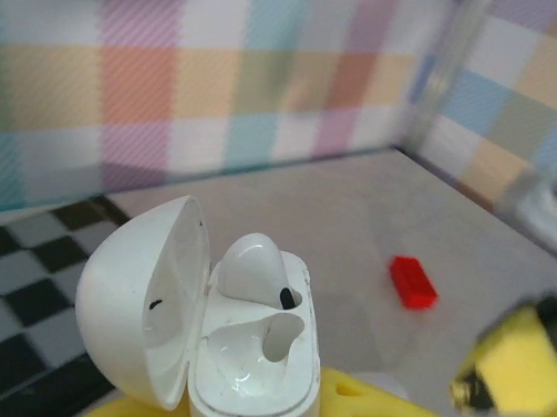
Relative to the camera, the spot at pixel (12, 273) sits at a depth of 334 millimetres.
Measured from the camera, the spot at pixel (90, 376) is 286 millimetres away.
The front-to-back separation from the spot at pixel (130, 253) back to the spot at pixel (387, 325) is 386 millimetres.
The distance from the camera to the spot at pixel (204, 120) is 571 millimetres.
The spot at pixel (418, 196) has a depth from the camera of 705 millimetres.
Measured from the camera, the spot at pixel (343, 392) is 76 millimetres away.
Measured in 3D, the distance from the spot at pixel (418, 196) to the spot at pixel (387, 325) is 311 millimetres.
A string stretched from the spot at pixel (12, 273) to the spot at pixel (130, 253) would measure 334 millimetres.
